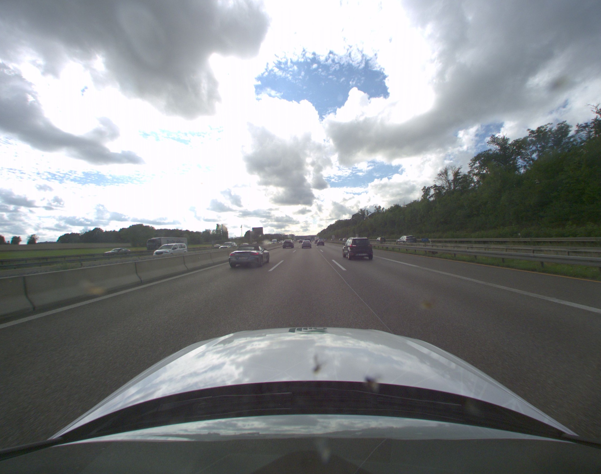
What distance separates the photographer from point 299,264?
14.5 m

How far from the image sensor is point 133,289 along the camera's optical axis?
7952 millimetres

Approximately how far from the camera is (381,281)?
8.07 metres

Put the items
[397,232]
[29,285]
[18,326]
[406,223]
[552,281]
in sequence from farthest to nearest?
[397,232] > [406,223] > [552,281] > [29,285] > [18,326]

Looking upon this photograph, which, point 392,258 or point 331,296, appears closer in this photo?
point 331,296

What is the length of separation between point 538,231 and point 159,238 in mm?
75966

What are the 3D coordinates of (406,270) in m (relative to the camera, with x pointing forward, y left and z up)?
(10.79, -4.94, -1.52)

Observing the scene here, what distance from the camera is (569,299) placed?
524 centimetres

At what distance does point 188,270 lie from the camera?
12609 mm

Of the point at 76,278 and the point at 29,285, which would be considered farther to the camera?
the point at 76,278

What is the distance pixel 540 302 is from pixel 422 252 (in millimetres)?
16358

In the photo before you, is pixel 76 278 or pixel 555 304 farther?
pixel 76 278

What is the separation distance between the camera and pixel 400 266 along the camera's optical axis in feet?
40.2

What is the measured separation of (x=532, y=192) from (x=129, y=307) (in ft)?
127

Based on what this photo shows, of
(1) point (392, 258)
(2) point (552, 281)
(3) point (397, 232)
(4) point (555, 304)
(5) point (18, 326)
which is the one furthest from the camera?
(3) point (397, 232)

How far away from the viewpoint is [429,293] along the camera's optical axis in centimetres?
617

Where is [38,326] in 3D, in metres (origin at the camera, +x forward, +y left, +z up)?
(4.55, 4.96, -1.68)

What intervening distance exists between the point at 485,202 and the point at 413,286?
38493mm

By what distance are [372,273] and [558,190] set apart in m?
32.5

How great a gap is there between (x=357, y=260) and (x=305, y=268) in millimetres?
5126

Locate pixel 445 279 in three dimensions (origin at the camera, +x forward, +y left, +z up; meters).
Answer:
(8.07, -5.06, -1.48)

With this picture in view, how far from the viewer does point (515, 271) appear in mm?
9587

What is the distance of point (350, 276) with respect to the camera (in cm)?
938
